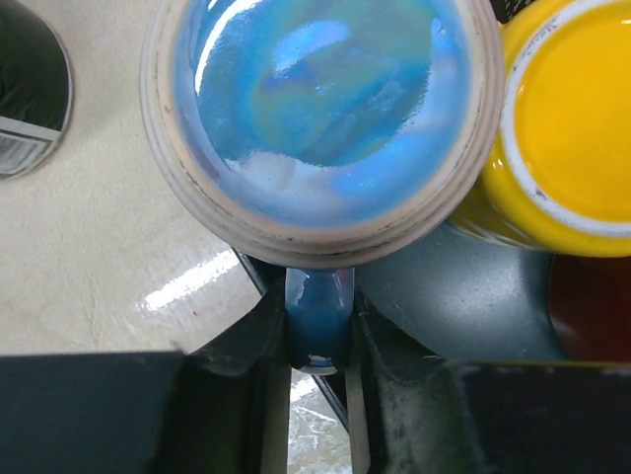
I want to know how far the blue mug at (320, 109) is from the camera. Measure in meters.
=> Approx. 0.084 meters
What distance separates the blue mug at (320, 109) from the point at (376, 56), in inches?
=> Approx. 0.6 inches
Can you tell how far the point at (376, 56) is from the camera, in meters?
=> Approx. 0.082 meters
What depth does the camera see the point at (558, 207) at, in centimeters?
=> Approx. 11.1 centimeters
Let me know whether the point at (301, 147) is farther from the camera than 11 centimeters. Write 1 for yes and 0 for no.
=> 0
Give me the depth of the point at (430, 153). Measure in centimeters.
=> Approx. 8.5 centimeters
